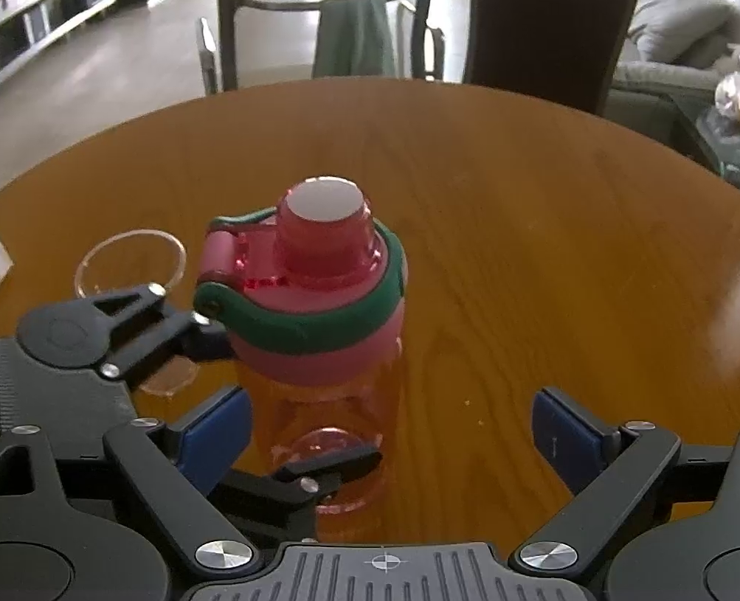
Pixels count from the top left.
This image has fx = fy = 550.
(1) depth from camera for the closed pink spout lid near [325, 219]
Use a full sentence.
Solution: By my estimate, the closed pink spout lid near [325, 219] is 16 cm from the camera.
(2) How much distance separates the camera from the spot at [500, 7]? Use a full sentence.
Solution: The distance from the camera to the spot at [500, 7] comes out to 109 cm.
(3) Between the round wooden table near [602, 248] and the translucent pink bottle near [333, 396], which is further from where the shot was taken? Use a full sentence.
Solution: In this photo, of the translucent pink bottle near [333, 396] and the round wooden table near [602, 248], the more distant one is the round wooden table.
